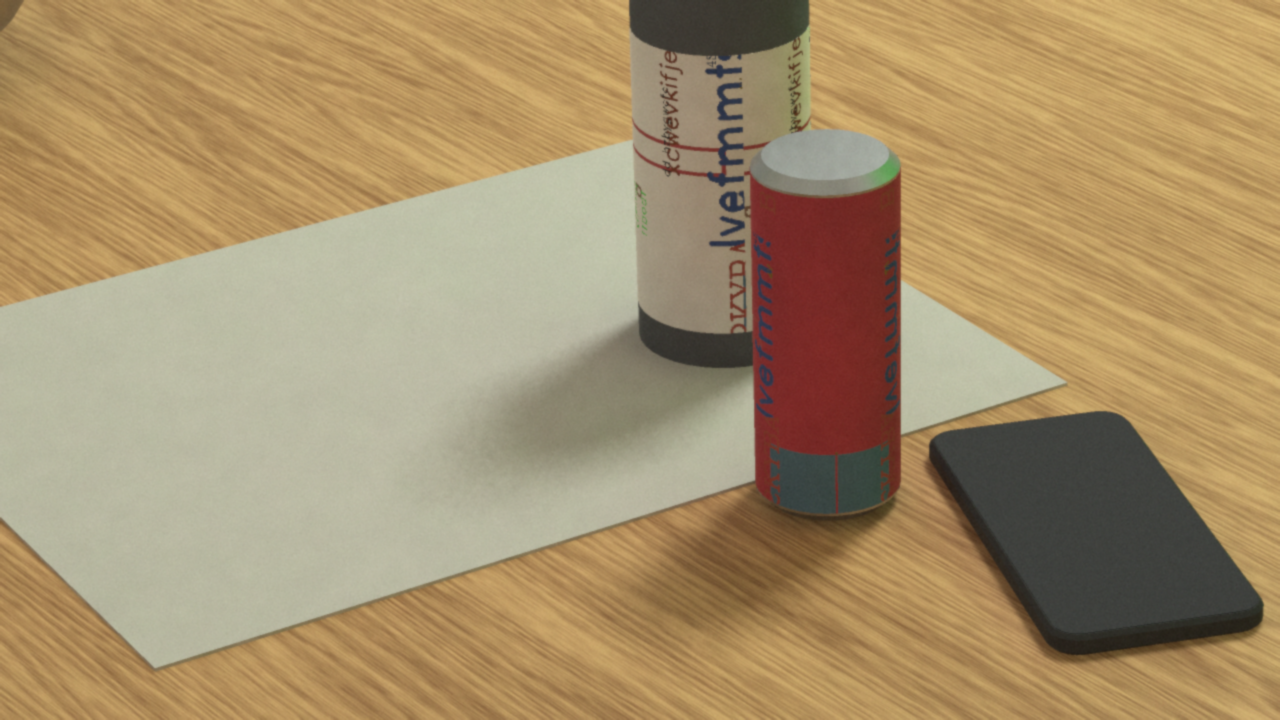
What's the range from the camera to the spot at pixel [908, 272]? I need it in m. 1.70
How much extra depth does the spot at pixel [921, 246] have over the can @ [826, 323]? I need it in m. 0.25
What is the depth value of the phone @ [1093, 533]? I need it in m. 1.48
